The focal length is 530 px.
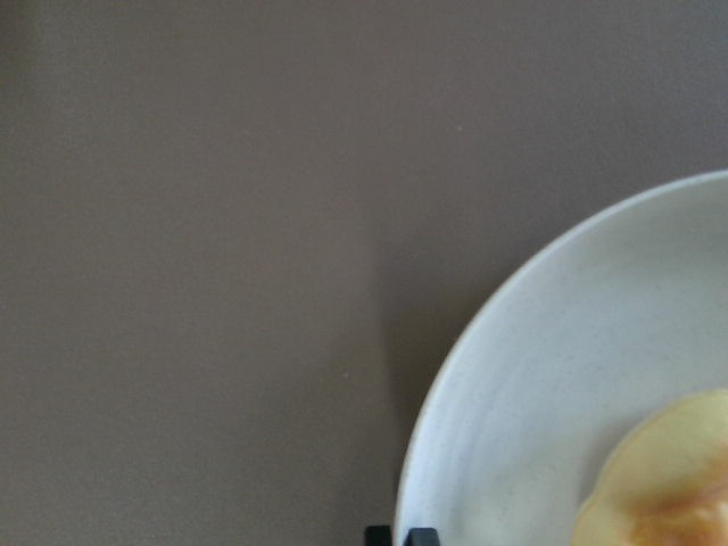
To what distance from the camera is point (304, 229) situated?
0.164 metres

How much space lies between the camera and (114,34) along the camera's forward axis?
6.41 inches

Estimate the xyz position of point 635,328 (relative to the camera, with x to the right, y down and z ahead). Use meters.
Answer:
(0.080, 0.015, 0.156)

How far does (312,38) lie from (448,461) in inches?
5.22

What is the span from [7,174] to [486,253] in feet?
0.494

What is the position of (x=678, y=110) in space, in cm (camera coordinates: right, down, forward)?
(9.6, -5.1, 16.1)

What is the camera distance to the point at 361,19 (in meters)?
0.162

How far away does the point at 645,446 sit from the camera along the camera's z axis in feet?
0.497

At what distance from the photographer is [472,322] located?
0.148 meters

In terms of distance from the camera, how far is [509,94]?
0.162 m

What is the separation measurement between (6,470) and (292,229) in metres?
0.119

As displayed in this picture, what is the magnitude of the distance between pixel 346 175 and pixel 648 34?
0.335ft

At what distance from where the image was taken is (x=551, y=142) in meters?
0.162

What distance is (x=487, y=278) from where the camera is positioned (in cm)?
16.4

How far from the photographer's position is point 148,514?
0.545ft

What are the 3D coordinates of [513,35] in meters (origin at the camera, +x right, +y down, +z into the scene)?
(0.045, -0.073, 0.161)

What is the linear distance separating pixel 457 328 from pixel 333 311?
0.039 meters

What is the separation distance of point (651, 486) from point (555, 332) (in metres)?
0.049
